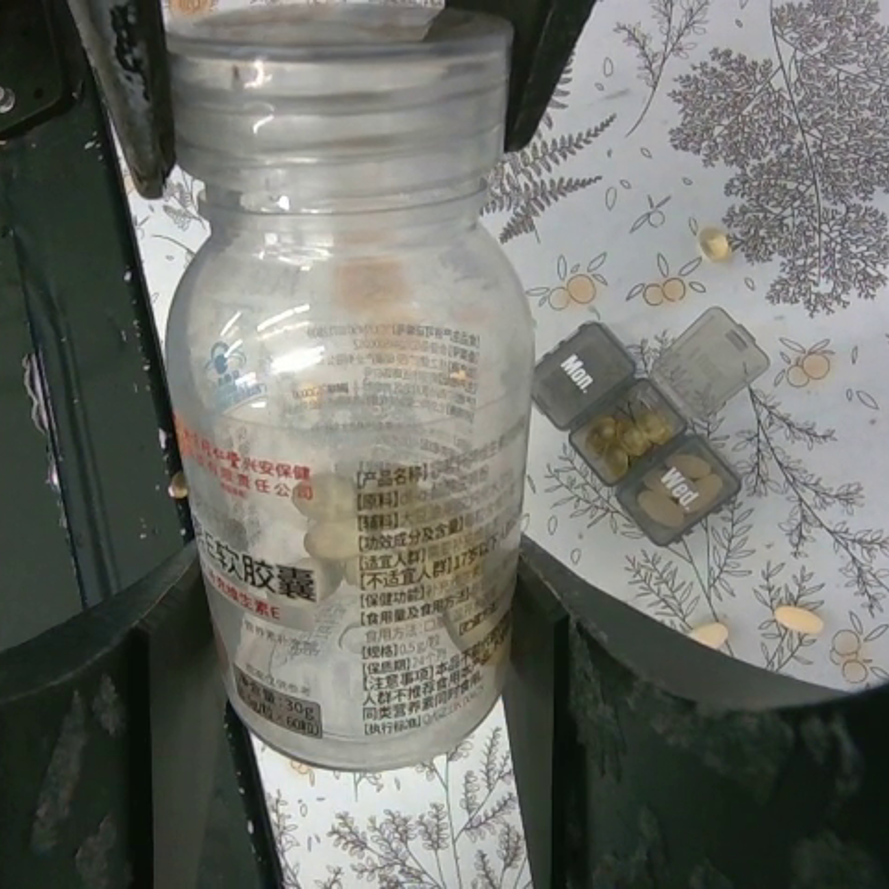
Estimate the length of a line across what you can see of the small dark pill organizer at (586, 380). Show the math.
Real size ≈ 7.7 cm
Opposite edges: (591, 467), (749, 333)
Apparent size = √((749 − 591)² + (467 − 333)²) = 207 px
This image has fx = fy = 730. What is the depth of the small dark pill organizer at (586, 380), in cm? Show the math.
Distance = focal length × real size / apparent size = 730 × 7.7 / 207 = 27.2 cm
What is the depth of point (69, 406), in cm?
36.9
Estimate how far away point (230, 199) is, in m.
0.08
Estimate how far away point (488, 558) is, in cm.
9.8
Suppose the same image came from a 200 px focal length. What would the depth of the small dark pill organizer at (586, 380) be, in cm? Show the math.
Distance = focal length × real size / apparent size = 200 × 7.7 / 207 = 7.4 cm
